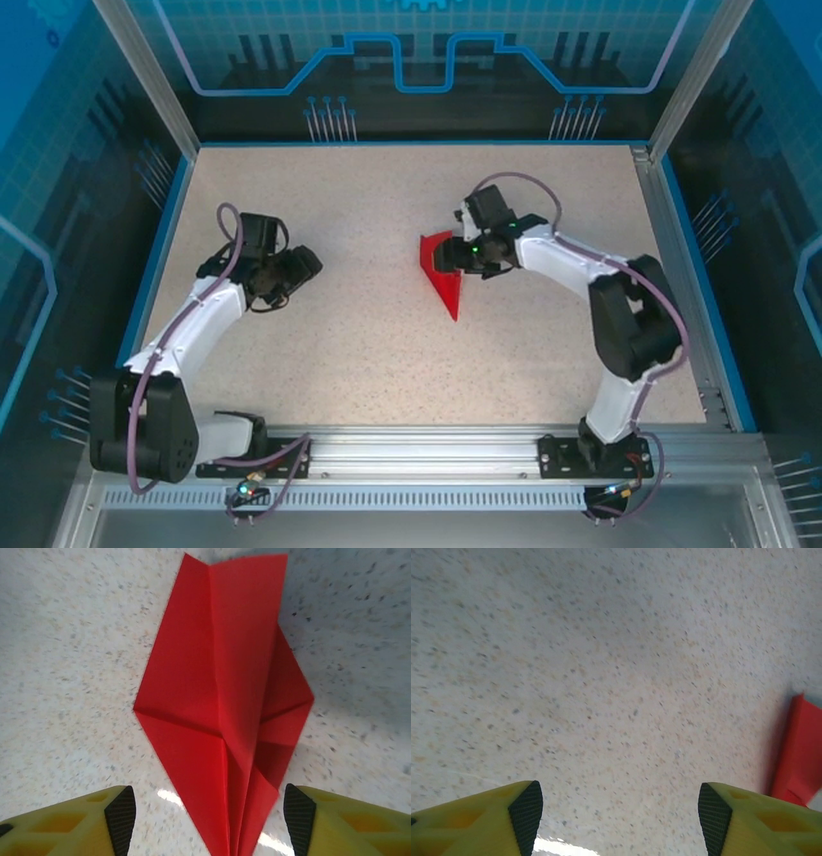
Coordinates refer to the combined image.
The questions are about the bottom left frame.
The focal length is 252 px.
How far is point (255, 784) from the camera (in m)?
0.13
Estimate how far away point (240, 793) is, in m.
0.14
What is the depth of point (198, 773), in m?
0.15
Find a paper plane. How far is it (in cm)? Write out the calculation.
Pixel: (218, 696)
Edges: (144, 670), (303, 723)
Apparent size = sqrt((303 - 144)^2 + (723 - 670)^2) = 168 px
True size ≈ 9.5 cm
Depth = focal length * true size / apparent size = 252 * 9.5 / 168 = 14.2 cm
